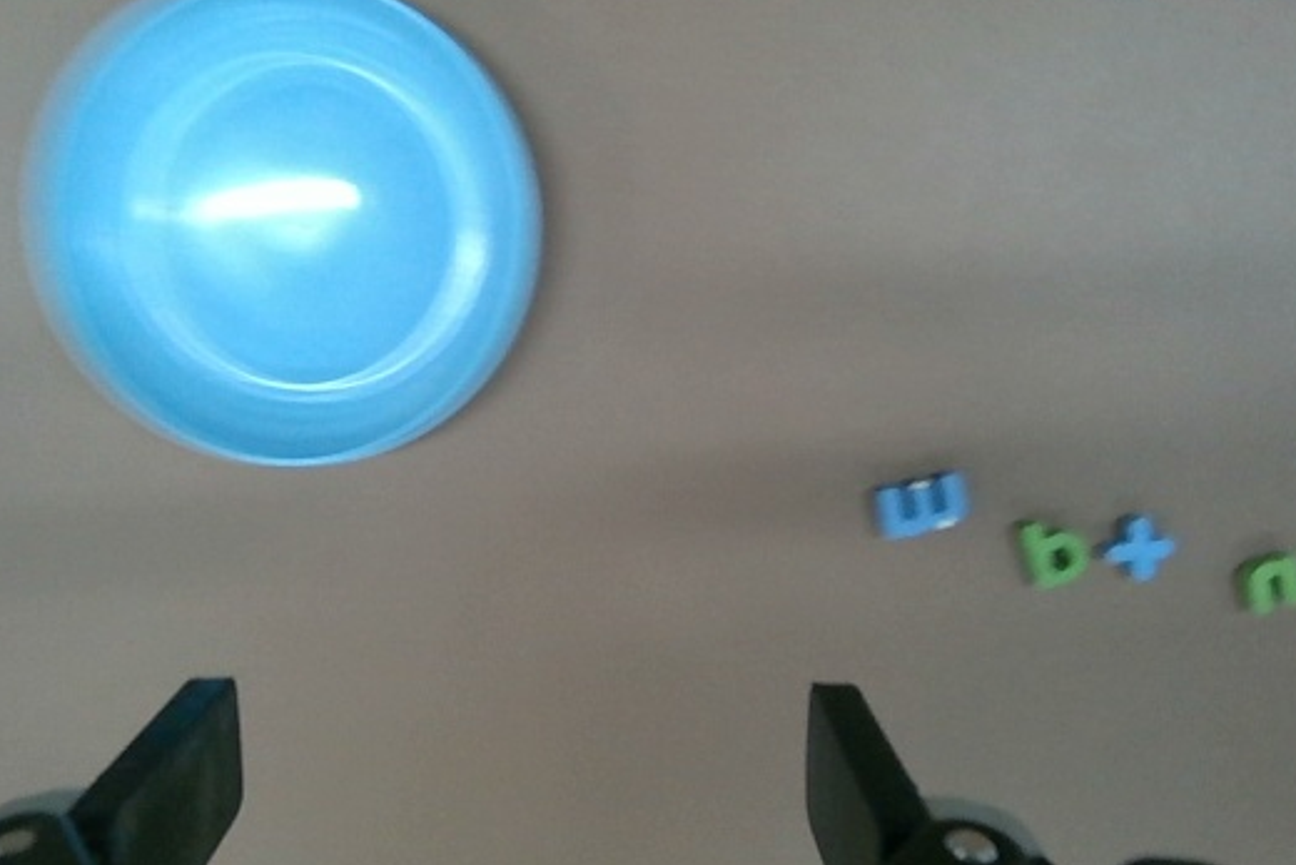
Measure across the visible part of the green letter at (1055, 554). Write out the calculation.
Real size ≈ 3.1 cm
Edges: (1023, 554), (1090, 554)
Apparent size = 1090 − 1023 = 67 px
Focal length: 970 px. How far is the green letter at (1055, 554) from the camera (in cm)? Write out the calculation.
Depth = focal length × real size / apparent size = 970 × 3.1 / 67 = 44.9 cm
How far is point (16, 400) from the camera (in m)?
0.42
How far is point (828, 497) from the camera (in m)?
0.44
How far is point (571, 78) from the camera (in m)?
0.41
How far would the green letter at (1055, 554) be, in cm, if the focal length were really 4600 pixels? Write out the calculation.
Depth = focal length × real size / apparent size = 4600 × 3.1 / 67 = 212.8 cm
